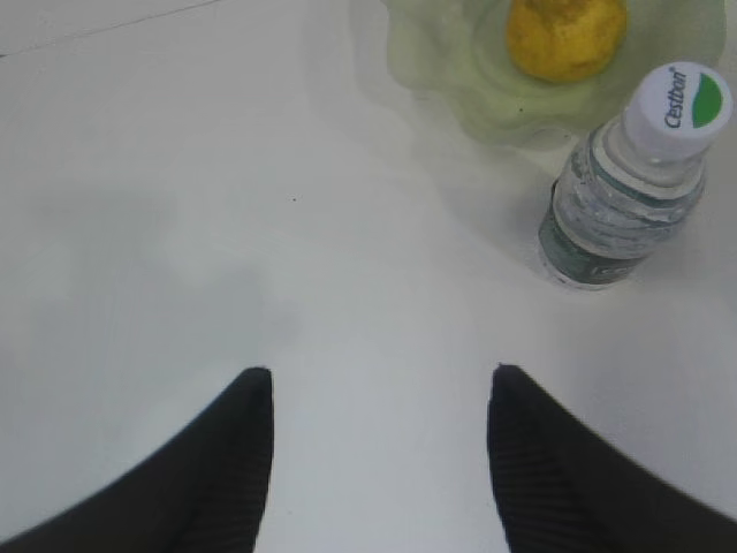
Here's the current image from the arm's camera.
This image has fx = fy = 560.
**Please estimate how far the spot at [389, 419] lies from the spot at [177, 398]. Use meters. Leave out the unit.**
0.145

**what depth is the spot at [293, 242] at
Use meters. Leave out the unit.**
0.402

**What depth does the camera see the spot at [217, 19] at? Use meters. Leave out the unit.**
0.471

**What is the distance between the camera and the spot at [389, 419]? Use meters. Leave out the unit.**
0.355

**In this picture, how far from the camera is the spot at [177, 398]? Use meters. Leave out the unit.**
0.385

